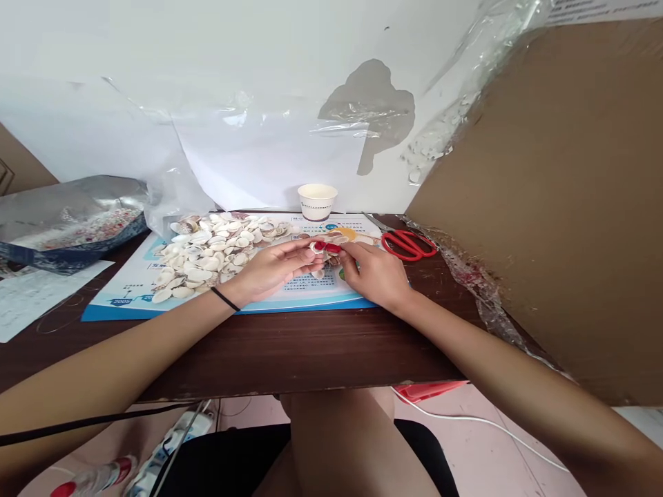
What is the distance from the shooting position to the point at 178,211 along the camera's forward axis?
338 mm

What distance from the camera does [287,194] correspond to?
44.7cm

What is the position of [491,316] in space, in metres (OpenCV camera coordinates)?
(0.220, 0.125, 0.307)

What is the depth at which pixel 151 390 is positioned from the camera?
208 millimetres

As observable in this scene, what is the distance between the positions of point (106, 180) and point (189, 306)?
397 mm

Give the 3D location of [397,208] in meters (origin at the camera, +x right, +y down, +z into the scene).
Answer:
(0.148, -0.117, 0.497)

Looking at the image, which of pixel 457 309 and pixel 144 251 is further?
pixel 144 251

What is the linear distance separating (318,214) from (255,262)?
20.9 centimetres

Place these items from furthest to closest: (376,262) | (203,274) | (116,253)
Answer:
(116,253), (203,274), (376,262)

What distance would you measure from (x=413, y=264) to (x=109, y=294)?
445mm

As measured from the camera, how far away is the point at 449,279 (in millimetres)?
362

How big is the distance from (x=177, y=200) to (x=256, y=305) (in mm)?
255

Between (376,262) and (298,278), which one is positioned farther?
(298,278)

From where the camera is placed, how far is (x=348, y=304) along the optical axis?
29.6cm

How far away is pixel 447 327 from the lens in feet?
0.793

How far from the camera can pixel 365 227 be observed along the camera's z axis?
1.480 feet

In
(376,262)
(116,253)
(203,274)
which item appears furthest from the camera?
(116,253)

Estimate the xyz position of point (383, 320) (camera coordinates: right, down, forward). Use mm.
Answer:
(68, 125, 291)

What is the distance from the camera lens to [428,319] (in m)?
0.249

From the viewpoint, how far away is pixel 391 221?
0.477 m

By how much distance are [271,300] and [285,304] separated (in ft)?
0.071

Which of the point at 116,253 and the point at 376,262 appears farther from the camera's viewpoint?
the point at 116,253

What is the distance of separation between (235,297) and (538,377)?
319 millimetres
